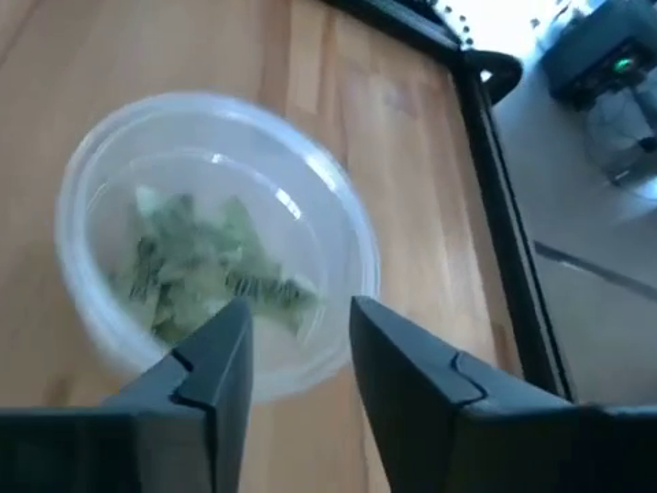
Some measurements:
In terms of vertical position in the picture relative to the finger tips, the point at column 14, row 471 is further down.
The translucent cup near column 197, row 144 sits 9 centimeters from the gripper's fingertips.
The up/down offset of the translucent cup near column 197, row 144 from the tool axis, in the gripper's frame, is 3 centimeters up.
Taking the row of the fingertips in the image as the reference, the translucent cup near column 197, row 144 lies above it.
